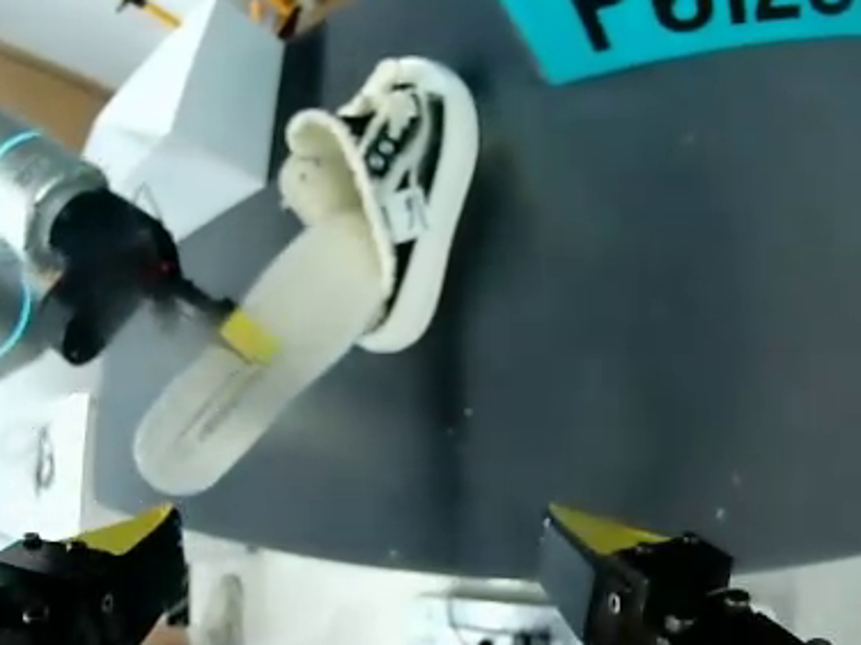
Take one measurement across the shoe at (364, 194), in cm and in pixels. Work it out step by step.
Actual size ≈ 14.0 cm
Opposite edges: (282, 172), (459, 221)
Apparent size = √((459 − 282)² + (221 − 172)²) = 184 px
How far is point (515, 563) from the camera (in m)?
0.279
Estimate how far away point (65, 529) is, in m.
1.062
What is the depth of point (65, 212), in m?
0.299
